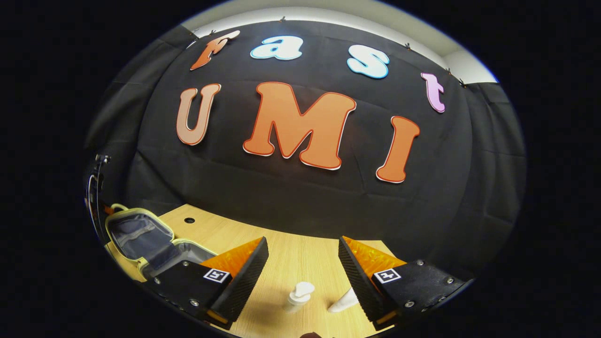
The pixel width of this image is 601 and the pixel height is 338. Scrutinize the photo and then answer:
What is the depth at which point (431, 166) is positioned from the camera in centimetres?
51.0

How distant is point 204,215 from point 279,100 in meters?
0.667

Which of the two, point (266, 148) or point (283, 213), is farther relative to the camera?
point (283, 213)

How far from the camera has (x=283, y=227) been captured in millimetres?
623

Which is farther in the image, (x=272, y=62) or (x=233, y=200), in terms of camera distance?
(x=233, y=200)

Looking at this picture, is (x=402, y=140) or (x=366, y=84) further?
(x=402, y=140)

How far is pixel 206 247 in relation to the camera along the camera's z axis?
1.318 ft

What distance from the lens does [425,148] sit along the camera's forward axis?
49.1 cm

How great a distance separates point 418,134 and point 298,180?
554 millimetres

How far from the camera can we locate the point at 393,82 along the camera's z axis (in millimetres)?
424

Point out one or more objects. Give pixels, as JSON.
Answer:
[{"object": "white tube", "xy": [342, 303]}, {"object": "white pump bottle", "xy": [298, 297]}]

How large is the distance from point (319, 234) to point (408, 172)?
49.5 centimetres

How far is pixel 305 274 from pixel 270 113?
631 millimetres

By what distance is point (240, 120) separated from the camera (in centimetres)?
48.1

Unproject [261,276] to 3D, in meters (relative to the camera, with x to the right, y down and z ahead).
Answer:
(-0.128, 0.359, 0.347)

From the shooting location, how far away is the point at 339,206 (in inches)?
22.49

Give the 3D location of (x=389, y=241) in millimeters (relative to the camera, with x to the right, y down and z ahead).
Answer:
(458, 408, 628)

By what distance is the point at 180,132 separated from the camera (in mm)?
491
